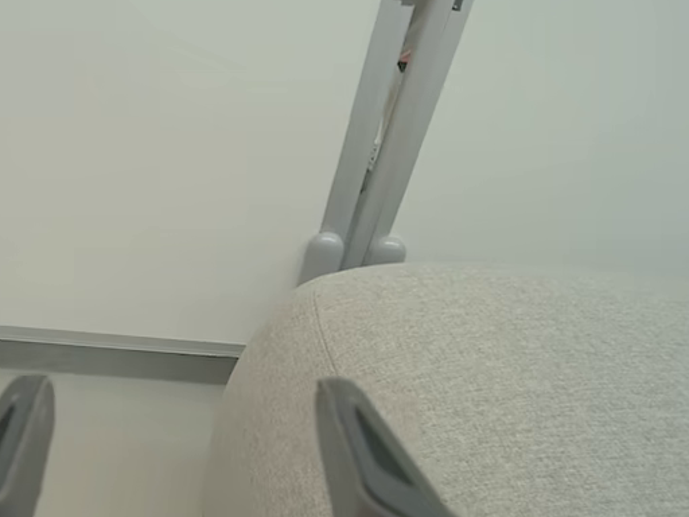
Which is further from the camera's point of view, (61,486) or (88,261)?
(88,261)

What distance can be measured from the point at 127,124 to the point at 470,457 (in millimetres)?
446

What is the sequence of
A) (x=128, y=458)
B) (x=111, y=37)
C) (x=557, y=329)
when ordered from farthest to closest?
(x=128, y=458), (x=111, y=37), (x=557, y=329)

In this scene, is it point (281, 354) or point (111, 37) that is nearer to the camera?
point (281, 354)

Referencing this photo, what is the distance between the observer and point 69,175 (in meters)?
0.60

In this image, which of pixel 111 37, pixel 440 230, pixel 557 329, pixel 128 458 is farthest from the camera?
pixel 440 230

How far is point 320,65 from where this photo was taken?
0.62 metres

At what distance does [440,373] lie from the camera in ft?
1.12

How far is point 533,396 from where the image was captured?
1.086 feet

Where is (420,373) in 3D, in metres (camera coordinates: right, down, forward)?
(0.036, 0.057, 0.342)

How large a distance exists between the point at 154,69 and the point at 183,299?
0.24m

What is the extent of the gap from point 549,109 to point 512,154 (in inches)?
1.90

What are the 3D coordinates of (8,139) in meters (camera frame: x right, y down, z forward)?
(-0.305, -0.115, 0.572)

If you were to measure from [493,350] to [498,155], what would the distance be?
380 mm

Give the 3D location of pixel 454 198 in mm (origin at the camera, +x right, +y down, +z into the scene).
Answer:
(103, -56, 718)

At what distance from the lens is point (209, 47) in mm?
589

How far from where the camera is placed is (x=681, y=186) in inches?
30.03

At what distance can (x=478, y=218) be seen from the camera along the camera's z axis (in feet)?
2.41

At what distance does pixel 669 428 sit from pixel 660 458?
0.02 meters

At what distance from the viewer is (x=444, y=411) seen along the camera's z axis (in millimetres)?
319

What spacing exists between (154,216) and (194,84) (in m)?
0.13

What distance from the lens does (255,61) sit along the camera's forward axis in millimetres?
606

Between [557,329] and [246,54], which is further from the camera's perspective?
[246,54]
